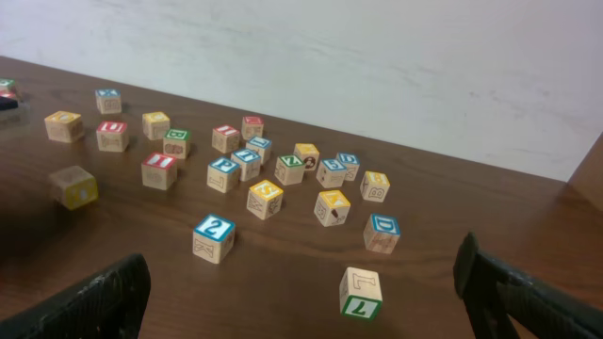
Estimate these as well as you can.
- If the green-lettered cube @ x=361, y=299 started tipping sideways toward the yellow-faced cube @ x=265, y=198, which side of the green-lettered cube @ x=361, y=299, left or right as the camera sees it, would need a brace? Answer in JSON.
- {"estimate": "left"}
- With x increasing toward the image's left edge, which of the yellow-faced cube @ x=265, y=198 or the green-lettered cube @ x=361, y=299 has the smaller x? Answer in JSON.
- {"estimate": "the green-lettered cube"}
